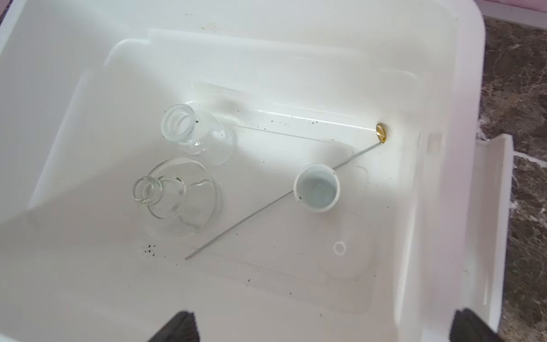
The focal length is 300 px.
Tell me the distance from the viewpoint to the thin metal rod near column 248, row 221. (in cm)
33.9 cm
what is distance of the white box near column 469, row 81 to the camera
(in cm)
13.5 cm
Does the camera see point column 219, row 137 from a shorter distance than point column 55, row 285?
no
Depth to point column 269, row 267, please. (in cm)
32.2 cm
